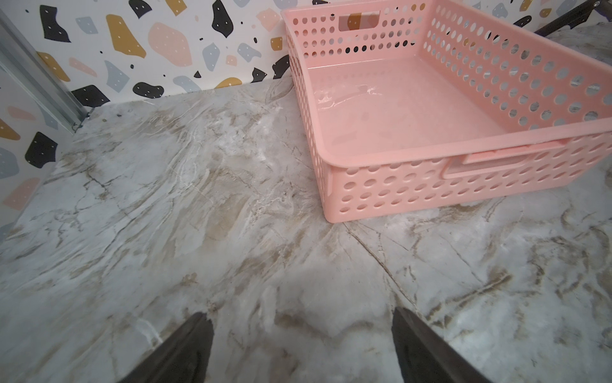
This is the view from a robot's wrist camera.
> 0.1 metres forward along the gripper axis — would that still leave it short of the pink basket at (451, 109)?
Yes
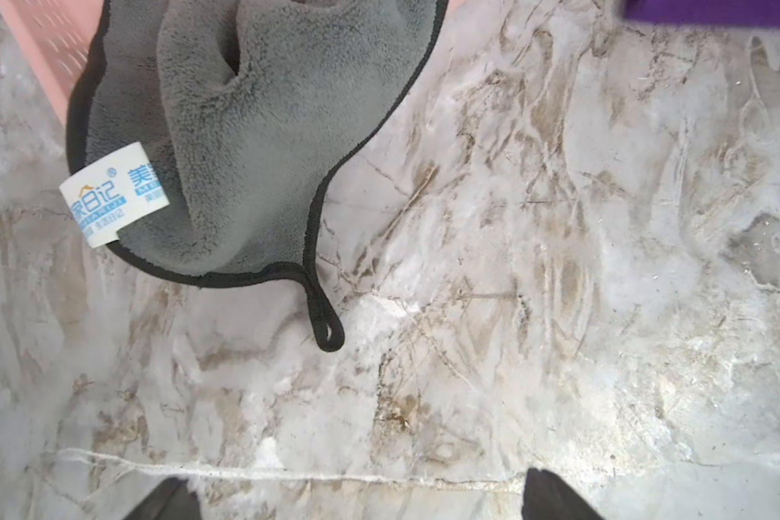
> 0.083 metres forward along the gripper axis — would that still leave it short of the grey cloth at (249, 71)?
Yes
